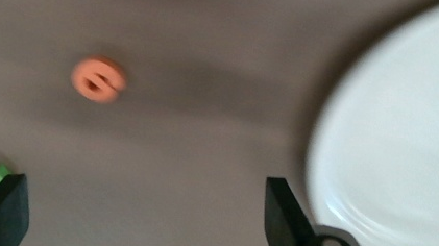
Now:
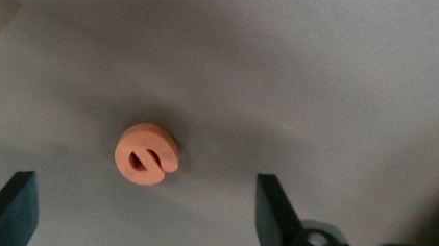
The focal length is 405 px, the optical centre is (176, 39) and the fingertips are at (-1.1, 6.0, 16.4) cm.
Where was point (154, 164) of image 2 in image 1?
[106, 85]
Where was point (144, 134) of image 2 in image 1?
[94, 65]
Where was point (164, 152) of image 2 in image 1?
[111, 75]
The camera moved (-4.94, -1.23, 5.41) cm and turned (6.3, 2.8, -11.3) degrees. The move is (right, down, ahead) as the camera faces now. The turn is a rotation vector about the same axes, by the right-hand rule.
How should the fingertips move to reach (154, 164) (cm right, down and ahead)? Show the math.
Match in image 1: (106, 85)
Lens distortion: small
With the camera's turn undone = (106, 85) rotated by (-6.3, -2.8, 11.3) degrees = (72, 114)
Disparity in x = 72 - 154 = -82 px
Pixels from centre = 72 - 176 = -104 px
Depth = (focal length × move right - pixels from centre × move ahead) / disparity = (405 × (-4.94) - (-104) × 5.41) / (-82) = (-2000.7 - (-562.64)) / (-82) = -1438.06 / (-82) = 17.5 cm
Right of the camera = (x - centre x) × depth / focal length = (154 - 176) × 17.5 / 405 = -1.0 cm
Down from the camera = (y - centre y) × depth / focal length = (164 - 39) × 17.5 / 405 = 5.4 cm
From the fingertips = (right, down, depth) - fingertips = (-1.0, 5.4, 17.5) - (-1.1, 6.0, 16.4) = (0.1, -0.6, 1.1) cm
Would closing now pinch that exact spot? maybe
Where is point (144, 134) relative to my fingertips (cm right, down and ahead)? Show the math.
Match in image 1: (94, 65)
Lens distortion: small
With the camera's turn undone = (94, 65) rotated by (-6.3, -2.8, 11.3) degrees = (64, 91)
Disparity in x = 64 - 144 = -80 px
Pixels from centre = 64 - 176 = -112 px
Depth = (focal length × move right - pixels from centre × move ahead) / disparity = (405 × (-4.94) - (-112) × 5.41) / (-80) = (-2000.7 - (-605.92)) / (-80) = -1394.78 / (-80) = 17.4 cm
Right of the camera = (x - centre x) × depth / focal length = (144 - 176) × 17.4 / 405 = -1.4 cm
Down from the camera = (y - centre y) × depth / focal length = (134 - 39) × 17.4 / 405 = 4.1 cm
From the fingertips = (right, down, depth) - fingertips = (-1.4, 4.1, 17.4) - (-1.1, 6.0, 16.4) = (-0.3, -1.9, 1.0) cm
Would closing now pinch that exact spot? maybe
